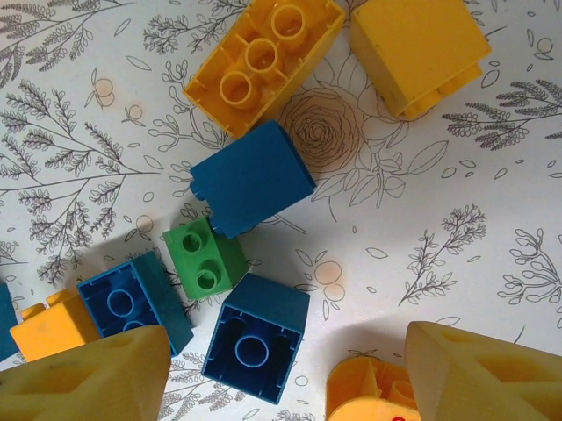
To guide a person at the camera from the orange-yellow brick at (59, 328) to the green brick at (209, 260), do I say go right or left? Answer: Right.
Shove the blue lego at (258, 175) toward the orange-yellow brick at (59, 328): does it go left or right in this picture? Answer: Left.
